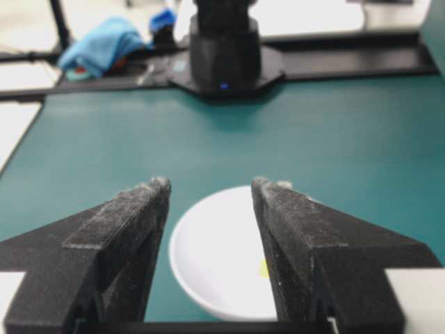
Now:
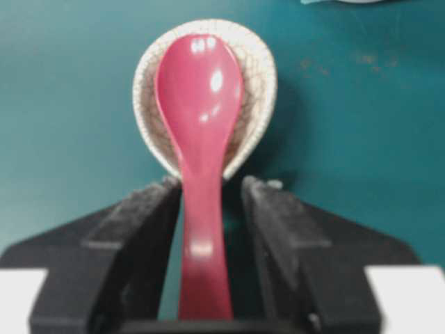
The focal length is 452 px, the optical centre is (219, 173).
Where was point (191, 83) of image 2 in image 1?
out of view
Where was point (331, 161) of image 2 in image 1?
out of view
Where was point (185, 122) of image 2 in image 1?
out of view
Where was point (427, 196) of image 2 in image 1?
out of view
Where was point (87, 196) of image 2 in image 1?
out of view
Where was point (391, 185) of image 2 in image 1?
out of view
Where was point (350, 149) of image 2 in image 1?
out of view
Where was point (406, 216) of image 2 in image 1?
out of view
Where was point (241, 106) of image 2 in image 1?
out of view
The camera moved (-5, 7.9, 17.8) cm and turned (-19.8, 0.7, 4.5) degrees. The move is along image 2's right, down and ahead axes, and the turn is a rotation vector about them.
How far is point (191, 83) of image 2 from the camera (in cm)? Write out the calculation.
In image 1: out of view, so can't triangulate
Depth by eye ≈ 21.2 cm
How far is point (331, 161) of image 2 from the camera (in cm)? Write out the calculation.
In image 1: out of view, so can't triangulate
Depth by eye ≈ 21.3 cm
